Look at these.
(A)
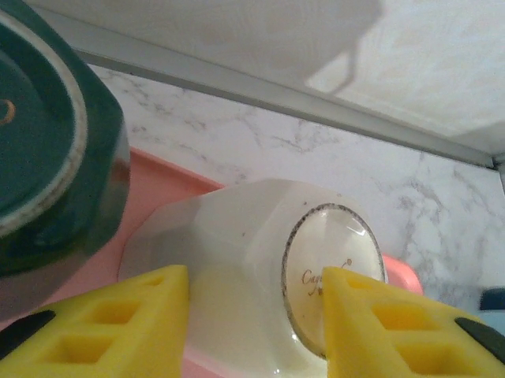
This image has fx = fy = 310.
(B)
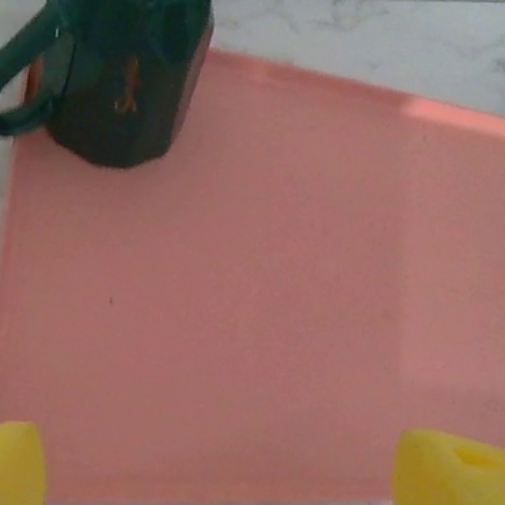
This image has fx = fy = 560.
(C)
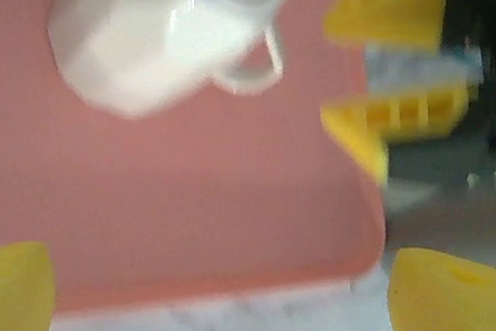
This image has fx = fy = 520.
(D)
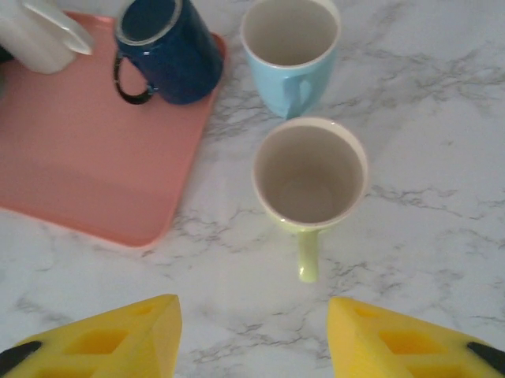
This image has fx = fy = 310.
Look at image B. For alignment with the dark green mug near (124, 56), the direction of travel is left.
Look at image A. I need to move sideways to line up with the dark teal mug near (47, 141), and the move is 39 millimetres to the left.
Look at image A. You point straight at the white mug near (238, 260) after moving 5 millimetres to the left and 14 millimetres up.
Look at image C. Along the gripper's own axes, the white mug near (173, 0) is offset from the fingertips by 19 millimetres to the left, 14 millimetres up and 118 millimetres forward.
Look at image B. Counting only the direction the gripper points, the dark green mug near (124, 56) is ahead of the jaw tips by 193 millimetres.
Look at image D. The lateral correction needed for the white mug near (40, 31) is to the left.
